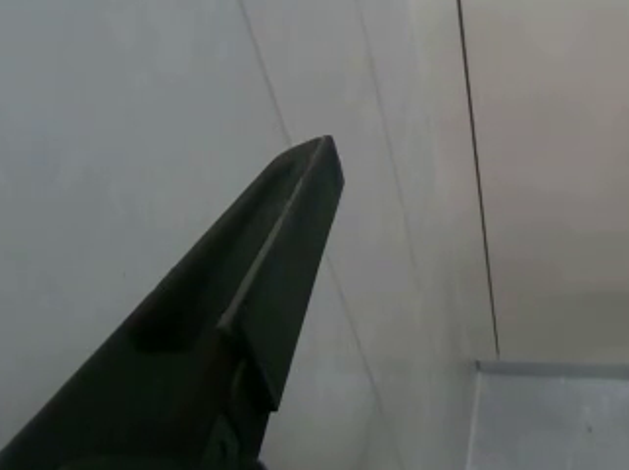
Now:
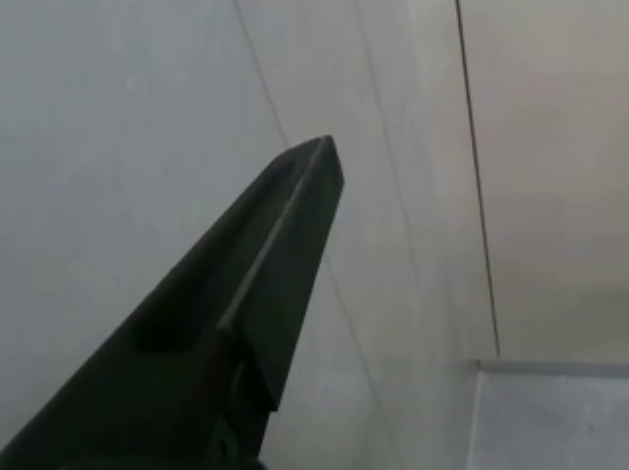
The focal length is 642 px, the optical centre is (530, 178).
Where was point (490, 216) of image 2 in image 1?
[490, 215]
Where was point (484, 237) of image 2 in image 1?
[484, 236]
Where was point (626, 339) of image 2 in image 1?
[625, 340]
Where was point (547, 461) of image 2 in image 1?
[546, 462]
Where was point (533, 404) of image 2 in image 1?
[533, 405]
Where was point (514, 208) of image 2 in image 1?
[514, 207]
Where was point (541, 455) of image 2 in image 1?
[540, 456]
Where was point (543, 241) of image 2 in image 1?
[543, 241]
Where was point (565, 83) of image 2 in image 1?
[565, 81]
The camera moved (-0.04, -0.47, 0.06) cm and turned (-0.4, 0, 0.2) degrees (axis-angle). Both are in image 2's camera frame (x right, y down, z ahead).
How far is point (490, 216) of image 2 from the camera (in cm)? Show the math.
Same point in image 1: (490, 215)
Lens distortion: small
With the camera's turn undone = (490, 215) rotated by (0.4, 0, -0.2) degrees = (490, 211)
Parallax in y = 211 - 216 = -5 px, too small to triangulate
Estimated depth ≈ 54.7 cm
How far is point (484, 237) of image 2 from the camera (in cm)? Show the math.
Same point in image 1: (484, 236)
Lens distortion: small
With the camera's turn undone = (484, 236) rotated by (0.4, 0, -0.2) degrees = (484, 232)
Parallax in y = 232 - 237 = -5 px, too small to triangulate
Estimated depth ≈ 56.5 cm
